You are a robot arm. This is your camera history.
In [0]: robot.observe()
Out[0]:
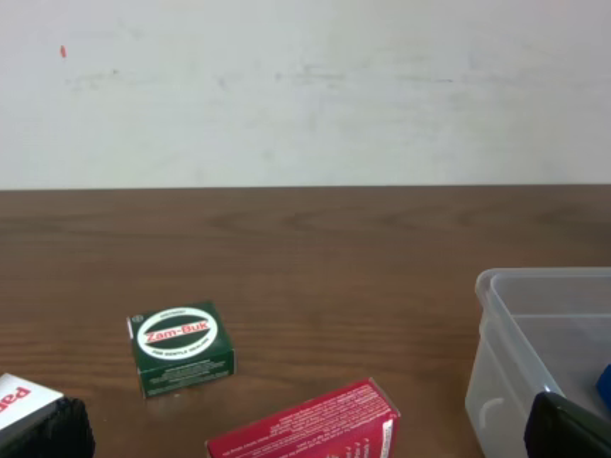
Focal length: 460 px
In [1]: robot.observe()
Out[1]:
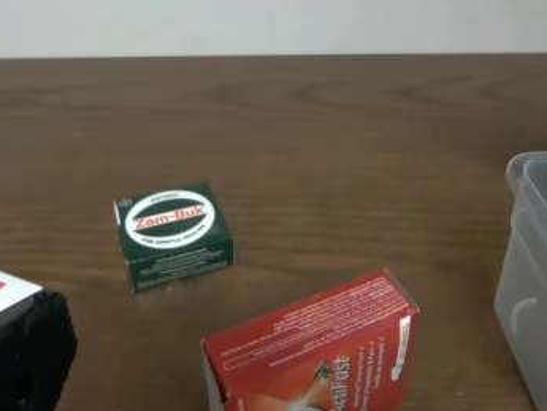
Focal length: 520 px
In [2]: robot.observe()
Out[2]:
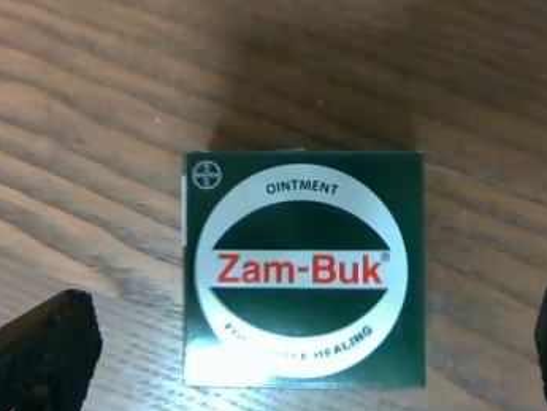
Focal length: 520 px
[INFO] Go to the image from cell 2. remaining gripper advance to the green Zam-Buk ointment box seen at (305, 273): 3.2 centimeters
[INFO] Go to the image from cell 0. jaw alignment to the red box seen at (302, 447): Right by 0.2 centimeters, then down by 9.0 centimeters
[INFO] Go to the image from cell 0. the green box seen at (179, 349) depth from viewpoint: 31.3 centimeters
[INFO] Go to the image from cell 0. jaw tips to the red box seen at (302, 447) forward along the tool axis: 7.1 centimeters
